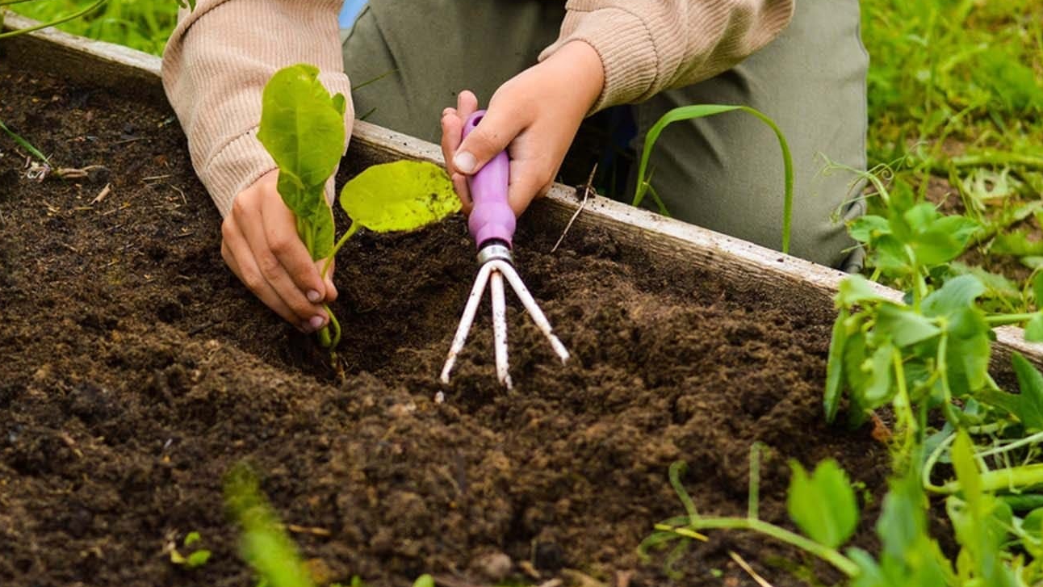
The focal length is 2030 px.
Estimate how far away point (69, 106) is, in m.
1.72
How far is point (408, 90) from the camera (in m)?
1.87
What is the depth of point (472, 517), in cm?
122.4
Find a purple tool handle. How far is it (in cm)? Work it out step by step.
Pixel: (490, 196)
Edges: (479, 111), (496, 240)
Apparent span = √((496 − 479)² + (240 − 111)²) = 130 px
Real span ≈ 9.3 cm
Depth = focal length × real span / apparent span = 2030 × 9.3 / 130 = 145.2 cm
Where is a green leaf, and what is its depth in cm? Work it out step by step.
Pixel: (301, 125)
Edges: (286, 67), (318, 187)
Apparent span = √((318 − 286)² + (187 − 67)²) = 124 px
Real span ≈ 8.2 cm
Depth = focal length × real span / apparent span = 2030 × 8.2 / 124 = 134.2 cm
